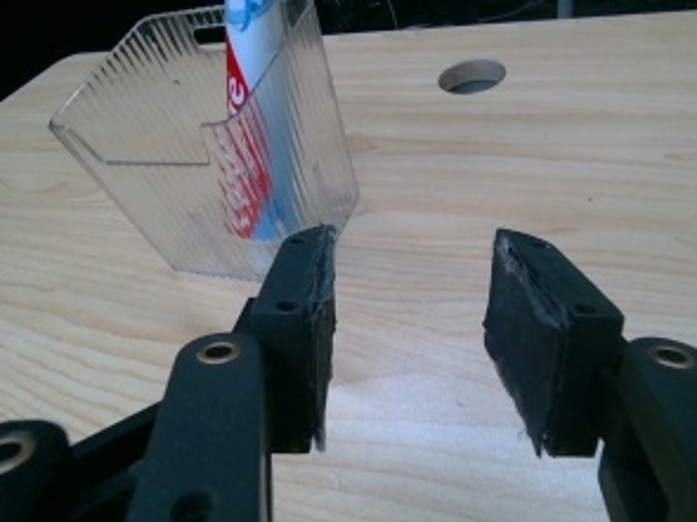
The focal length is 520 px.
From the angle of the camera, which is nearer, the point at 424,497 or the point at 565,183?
the point at 424,497

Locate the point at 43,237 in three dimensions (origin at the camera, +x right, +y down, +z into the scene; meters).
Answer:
(-0.219, -0.017, 0.378)

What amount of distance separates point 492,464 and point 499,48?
1.054 ft

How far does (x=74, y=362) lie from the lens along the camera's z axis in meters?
0.284

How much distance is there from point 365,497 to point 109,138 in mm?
214

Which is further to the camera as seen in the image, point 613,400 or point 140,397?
point 140,397

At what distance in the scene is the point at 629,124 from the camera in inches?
11.53

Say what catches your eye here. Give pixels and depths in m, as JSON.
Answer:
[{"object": "holder", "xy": [164, 171], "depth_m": 0.233}]

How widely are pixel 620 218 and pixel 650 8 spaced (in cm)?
171.7

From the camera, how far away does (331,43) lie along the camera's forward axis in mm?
477

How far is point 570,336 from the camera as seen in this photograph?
0.071 meters

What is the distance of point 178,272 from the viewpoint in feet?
1.019

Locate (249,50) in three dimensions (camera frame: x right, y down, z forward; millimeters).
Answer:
(-41, -87, 212)

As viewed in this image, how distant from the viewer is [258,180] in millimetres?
222

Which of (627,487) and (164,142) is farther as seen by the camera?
(164,142)

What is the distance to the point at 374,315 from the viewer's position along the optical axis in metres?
0.249

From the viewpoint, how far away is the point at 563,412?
7.5 cm

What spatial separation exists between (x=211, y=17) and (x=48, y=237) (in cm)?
21.1
